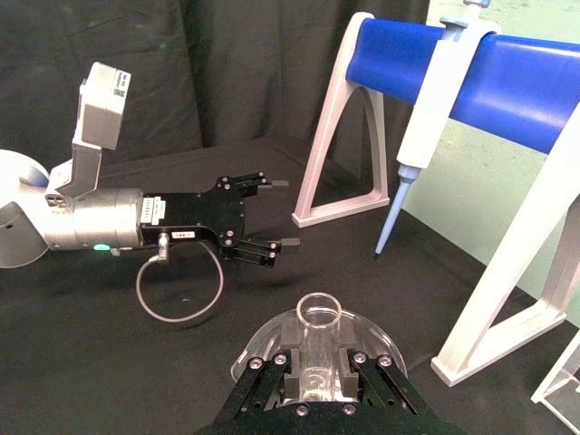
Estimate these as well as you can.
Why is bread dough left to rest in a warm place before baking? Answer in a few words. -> So the yeast makes it rise
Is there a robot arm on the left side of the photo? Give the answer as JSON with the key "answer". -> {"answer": "yes"}
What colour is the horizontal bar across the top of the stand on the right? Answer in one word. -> Blue
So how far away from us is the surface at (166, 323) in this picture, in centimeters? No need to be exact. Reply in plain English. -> Relative to the camera, the surface at (166, 323) sits at a depth of 38 centimeters.
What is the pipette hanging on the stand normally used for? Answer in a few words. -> Measuring and transferring small liquid volumes
